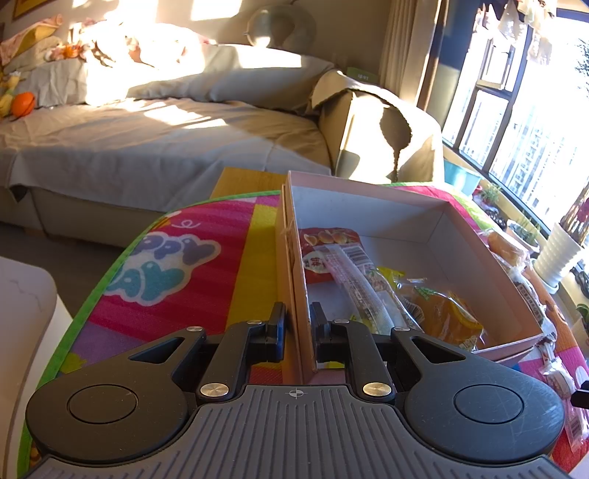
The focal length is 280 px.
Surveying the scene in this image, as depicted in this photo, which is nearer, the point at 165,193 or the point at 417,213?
the point at 417,213

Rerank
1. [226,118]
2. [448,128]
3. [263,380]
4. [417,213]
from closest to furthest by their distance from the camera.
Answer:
[263,380] → [417,213] → [226,118] → [448,128]

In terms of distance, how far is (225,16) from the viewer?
1005 millimetres

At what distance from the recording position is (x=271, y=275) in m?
0.236

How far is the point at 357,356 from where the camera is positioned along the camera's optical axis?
73 mm

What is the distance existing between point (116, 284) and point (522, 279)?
18.11 inches

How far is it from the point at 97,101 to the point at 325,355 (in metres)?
1.554

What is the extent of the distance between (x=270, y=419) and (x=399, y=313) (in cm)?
14.2

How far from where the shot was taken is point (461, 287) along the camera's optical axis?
241mm

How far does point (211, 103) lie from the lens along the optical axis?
0.991m

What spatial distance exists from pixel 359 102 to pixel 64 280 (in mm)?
1042

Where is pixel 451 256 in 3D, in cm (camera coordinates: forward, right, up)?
(26.3, 16.8, -1.4)

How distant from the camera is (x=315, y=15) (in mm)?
1003

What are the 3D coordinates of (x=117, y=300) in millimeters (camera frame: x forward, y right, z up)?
(177, -137, -44)

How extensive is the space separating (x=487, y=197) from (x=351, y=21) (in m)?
1.943

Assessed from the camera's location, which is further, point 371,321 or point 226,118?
point 226,118

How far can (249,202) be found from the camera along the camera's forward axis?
0.321 metres

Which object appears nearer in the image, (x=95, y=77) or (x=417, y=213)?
(x=417, y=213)

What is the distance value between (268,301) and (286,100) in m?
1.093

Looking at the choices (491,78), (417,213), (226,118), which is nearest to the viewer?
(417,213)

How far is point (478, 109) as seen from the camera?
2508 millimetres

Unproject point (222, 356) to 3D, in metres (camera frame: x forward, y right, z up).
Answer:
(0.072, -0.021, -0.032)

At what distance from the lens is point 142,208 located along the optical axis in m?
0.712
